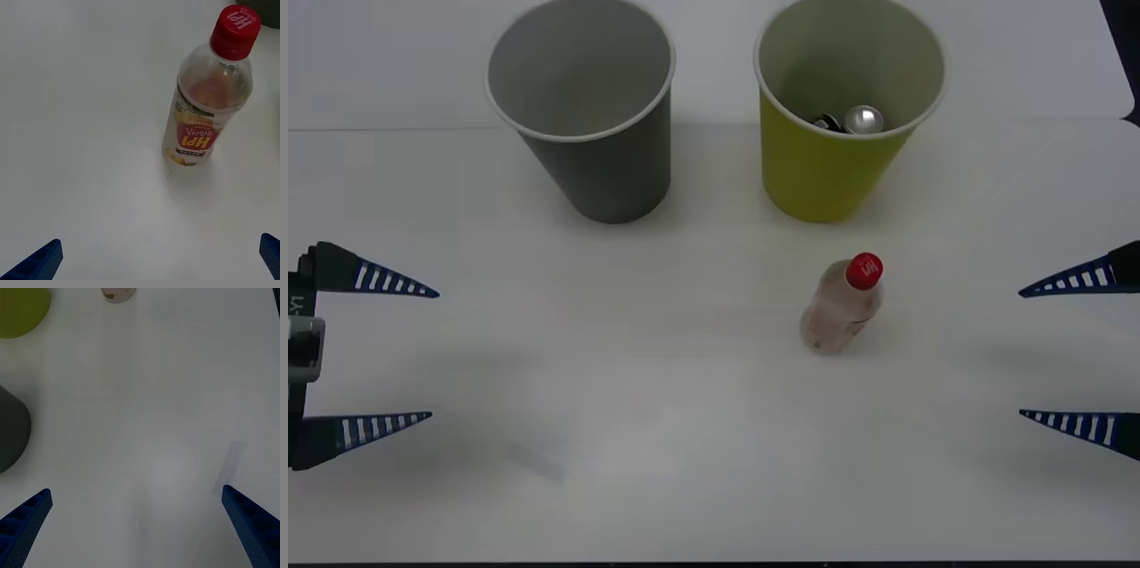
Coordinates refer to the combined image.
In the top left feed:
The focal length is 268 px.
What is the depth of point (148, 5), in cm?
45.5
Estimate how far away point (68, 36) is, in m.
0.401
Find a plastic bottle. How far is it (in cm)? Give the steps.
Pixel: (207, 96)
Edges: (180, 70), (245, 102)
Apparent size = sqrt((245 - 180)^2 + (102 - 70)^2) = 72 px
Physical size: about 6.2 cm
Depth = focal length * physical size / apparent size = 268 * 6.2 / 72 = 23.1 cm
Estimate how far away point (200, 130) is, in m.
0.262
